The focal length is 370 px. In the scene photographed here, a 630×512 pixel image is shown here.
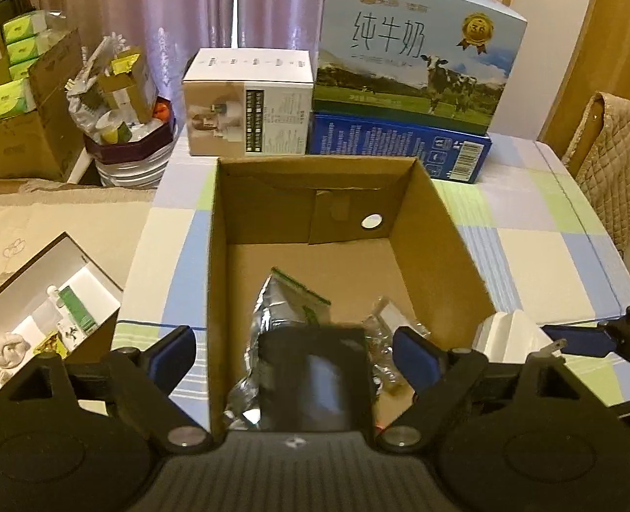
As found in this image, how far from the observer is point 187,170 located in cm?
50.7

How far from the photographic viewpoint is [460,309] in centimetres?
30.6

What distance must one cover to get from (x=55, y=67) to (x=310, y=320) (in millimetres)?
1045

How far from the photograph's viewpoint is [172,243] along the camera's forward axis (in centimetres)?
42.2

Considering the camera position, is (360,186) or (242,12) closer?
(360,186)

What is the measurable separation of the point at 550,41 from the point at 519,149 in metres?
0.296

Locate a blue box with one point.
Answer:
[398,148]

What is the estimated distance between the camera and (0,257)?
66.6 cm

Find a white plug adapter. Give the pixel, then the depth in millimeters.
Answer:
(511,339), 176 millimeters

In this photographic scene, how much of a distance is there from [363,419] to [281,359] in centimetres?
3.6

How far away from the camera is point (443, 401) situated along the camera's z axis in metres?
0.074

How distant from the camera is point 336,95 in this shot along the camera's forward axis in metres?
0.454

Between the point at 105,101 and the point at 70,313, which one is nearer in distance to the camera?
the point at 70,313

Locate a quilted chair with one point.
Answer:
(619, 163)

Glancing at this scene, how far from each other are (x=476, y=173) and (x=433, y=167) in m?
0.079

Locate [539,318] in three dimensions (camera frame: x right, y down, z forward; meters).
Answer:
(0.296, 0.084, 0.411)

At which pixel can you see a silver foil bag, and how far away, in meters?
[286, 310], 0.324 meters

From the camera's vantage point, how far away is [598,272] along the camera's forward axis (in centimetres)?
47.3

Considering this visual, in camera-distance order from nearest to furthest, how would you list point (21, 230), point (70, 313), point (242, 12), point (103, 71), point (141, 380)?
point (141, 380) < point (70, 313) < point (21, 230) < point (103, 71) < point (242, 12)

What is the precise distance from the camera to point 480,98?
44.8 centimetres

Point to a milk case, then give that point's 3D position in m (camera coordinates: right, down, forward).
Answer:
(418, 45), at (0.134, -0.262, 0.393)

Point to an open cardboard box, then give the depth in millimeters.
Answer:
(433, 226), 347 millimeters

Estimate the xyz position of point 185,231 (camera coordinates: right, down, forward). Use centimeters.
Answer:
(-16.1, -3.0, 43.6)
